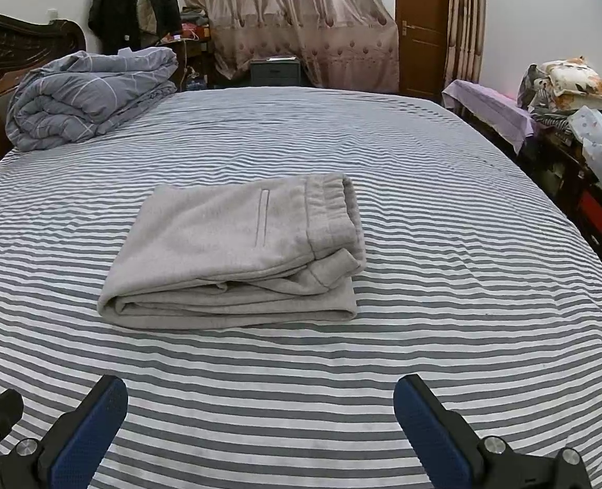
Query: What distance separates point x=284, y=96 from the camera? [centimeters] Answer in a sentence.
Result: The depth of point x=284, y=96 is 124.1 centimeters.
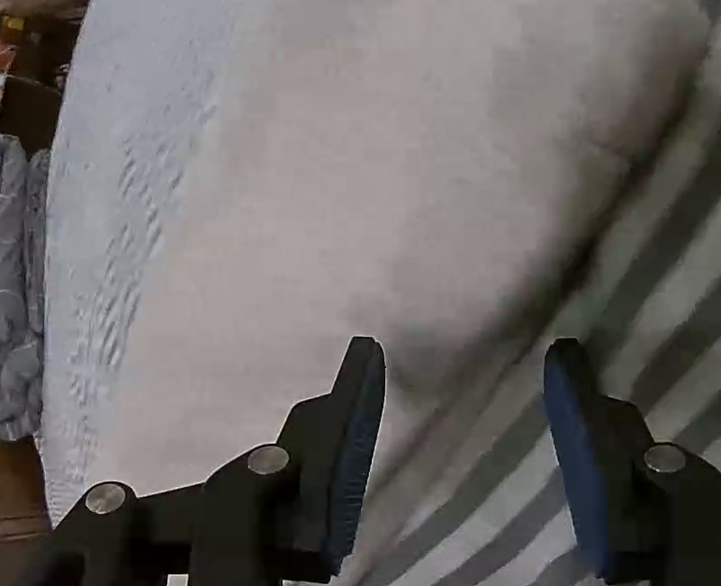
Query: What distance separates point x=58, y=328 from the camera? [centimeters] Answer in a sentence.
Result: The depth of point x=58, y=328 is 80.8 centimeters.
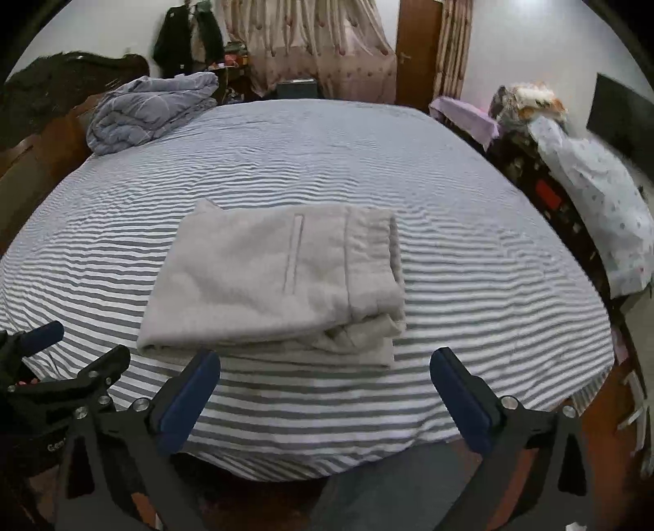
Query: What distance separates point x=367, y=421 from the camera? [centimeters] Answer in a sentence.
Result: The depth of point x=367, y=421 is 21.5 centimeters.
